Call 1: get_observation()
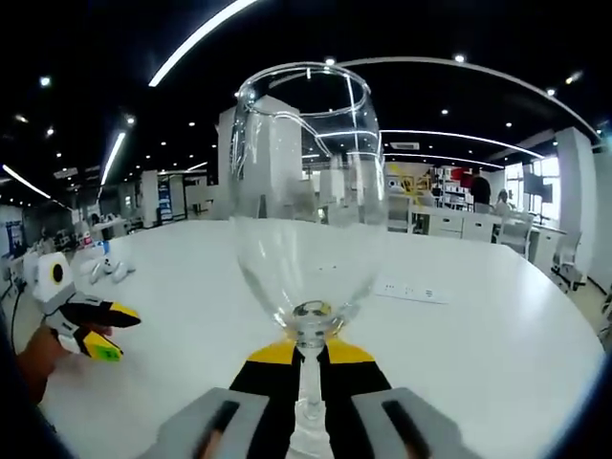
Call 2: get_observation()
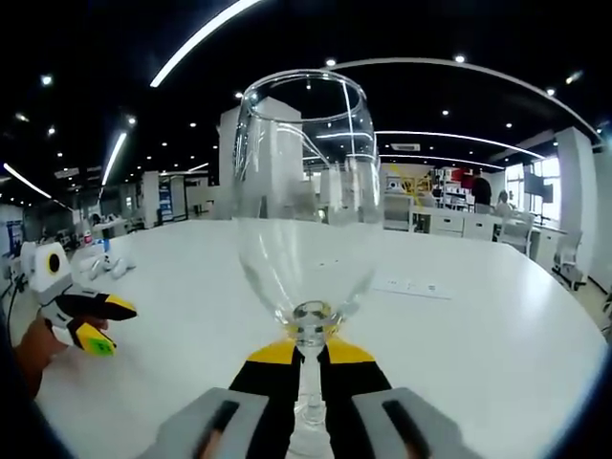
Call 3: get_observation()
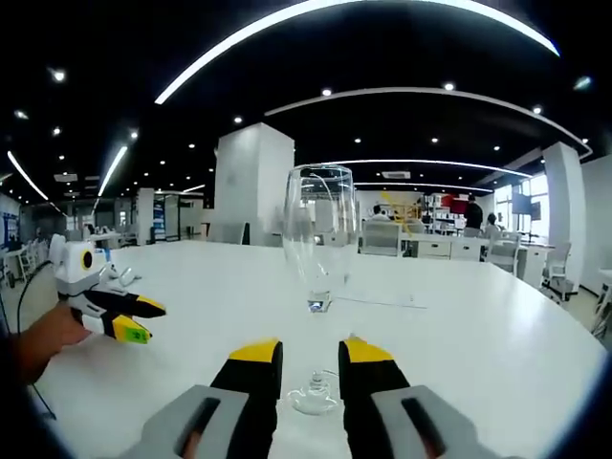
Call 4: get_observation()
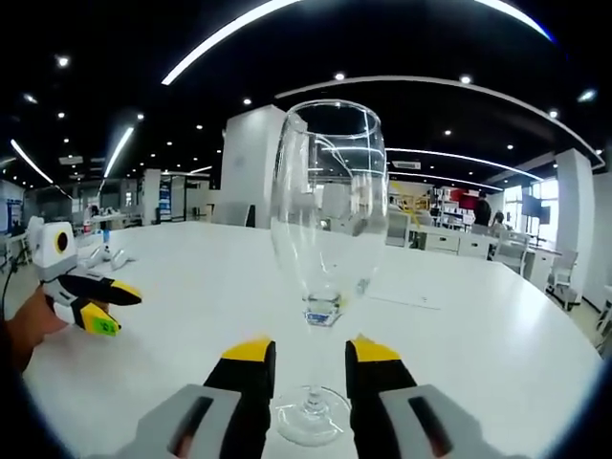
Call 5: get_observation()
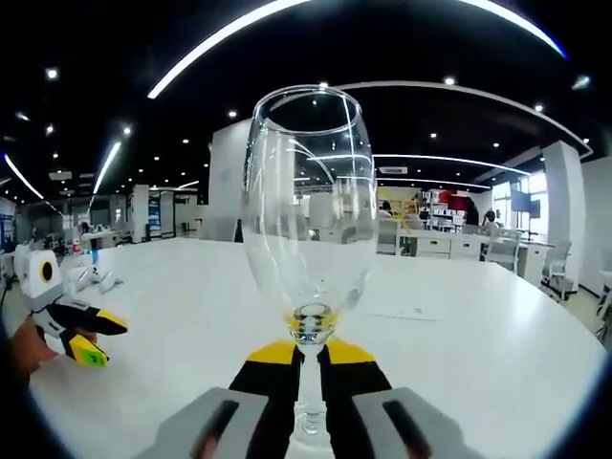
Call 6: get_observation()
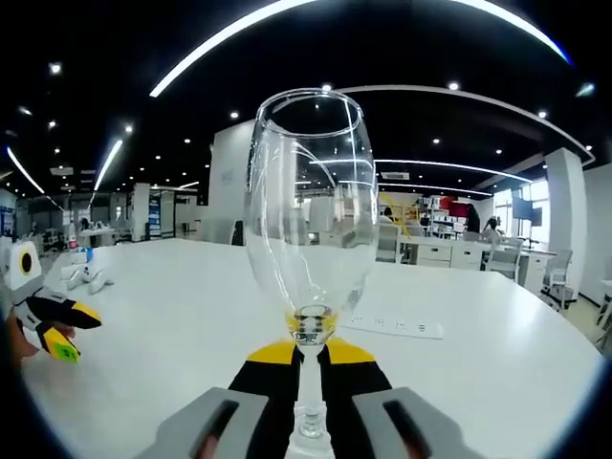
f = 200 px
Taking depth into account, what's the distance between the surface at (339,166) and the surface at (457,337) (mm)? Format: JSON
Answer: {"result_mm": 378}
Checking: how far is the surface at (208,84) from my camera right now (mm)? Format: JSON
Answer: {"result_mm": 1825}
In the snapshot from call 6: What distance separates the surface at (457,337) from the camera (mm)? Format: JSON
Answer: {"result_mm": 265}
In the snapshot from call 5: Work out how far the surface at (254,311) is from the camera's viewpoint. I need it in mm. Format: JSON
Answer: {"result_mm": 379}
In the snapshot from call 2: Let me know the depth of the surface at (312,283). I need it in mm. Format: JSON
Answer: {"result_mm": 83}
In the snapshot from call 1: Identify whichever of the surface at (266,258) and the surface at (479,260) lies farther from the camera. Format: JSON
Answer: {"result": "surface at (479,260)"}
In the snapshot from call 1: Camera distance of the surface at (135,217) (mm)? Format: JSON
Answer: {"result_mm": 5096}
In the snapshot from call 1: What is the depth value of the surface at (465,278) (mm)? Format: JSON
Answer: {"result_mm": 391}
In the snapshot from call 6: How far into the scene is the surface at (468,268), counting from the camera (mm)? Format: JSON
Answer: {"result_mm": 1714}
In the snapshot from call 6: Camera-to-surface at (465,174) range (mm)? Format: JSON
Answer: {"result_mm": 4109}
